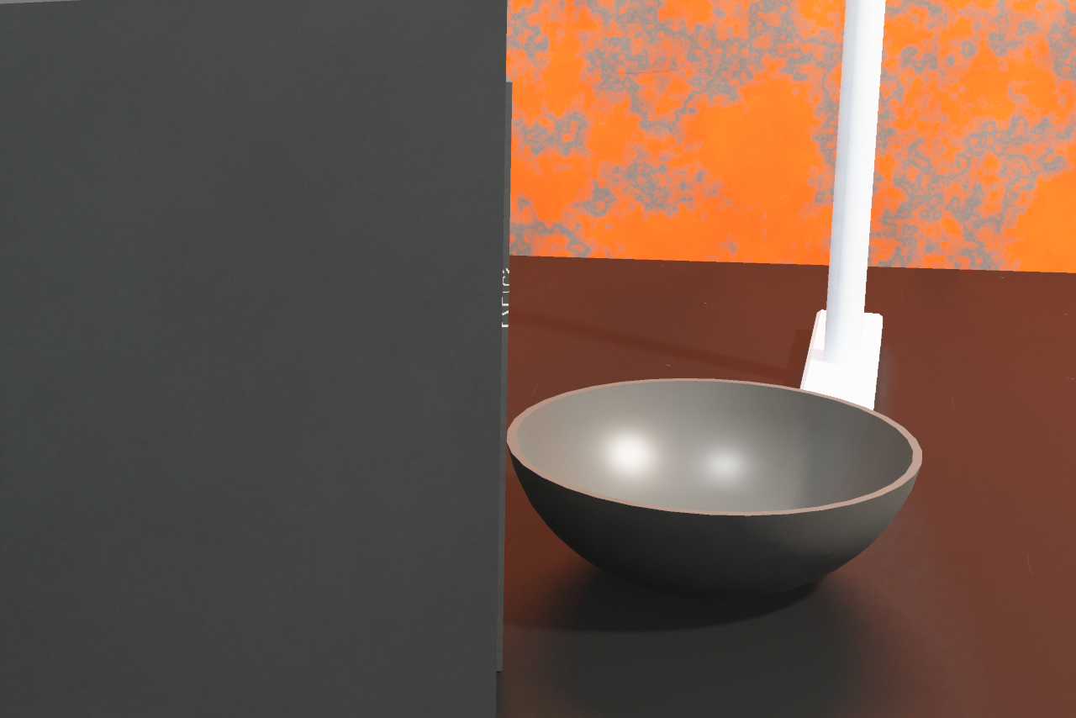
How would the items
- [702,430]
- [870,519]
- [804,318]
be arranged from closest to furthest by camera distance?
[870,519]
[702,430]
[804,318]

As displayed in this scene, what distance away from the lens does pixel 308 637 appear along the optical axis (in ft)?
1.294

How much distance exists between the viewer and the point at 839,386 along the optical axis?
838 mm

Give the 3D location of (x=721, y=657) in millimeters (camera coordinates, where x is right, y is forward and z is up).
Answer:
(55, 617, -89)

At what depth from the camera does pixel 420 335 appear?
38.9 cm

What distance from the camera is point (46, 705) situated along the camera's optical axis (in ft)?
1.217

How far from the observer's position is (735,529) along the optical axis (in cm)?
61.2

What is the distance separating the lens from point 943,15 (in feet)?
3.410

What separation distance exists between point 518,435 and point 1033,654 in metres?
0.178

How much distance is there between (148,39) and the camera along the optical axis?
0.348m

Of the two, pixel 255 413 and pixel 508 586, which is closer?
pixel 255 413

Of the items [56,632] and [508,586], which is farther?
[508,586]

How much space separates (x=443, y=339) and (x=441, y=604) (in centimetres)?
5.5

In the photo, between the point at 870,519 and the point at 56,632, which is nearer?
the point at 56,632

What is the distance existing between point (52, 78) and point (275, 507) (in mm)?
91

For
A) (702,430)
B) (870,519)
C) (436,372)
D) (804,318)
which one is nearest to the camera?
(436,372)

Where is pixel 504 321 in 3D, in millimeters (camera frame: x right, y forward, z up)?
(-9, 573, 10)

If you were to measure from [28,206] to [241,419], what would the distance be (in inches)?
2.24

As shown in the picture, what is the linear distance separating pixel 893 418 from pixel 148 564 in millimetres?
512

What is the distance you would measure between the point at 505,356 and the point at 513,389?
0.949ft

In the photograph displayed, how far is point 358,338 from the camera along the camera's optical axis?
383 mm

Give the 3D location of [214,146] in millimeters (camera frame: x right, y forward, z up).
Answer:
(-56, 359, 37)

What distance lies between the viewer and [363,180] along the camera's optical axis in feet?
1.229
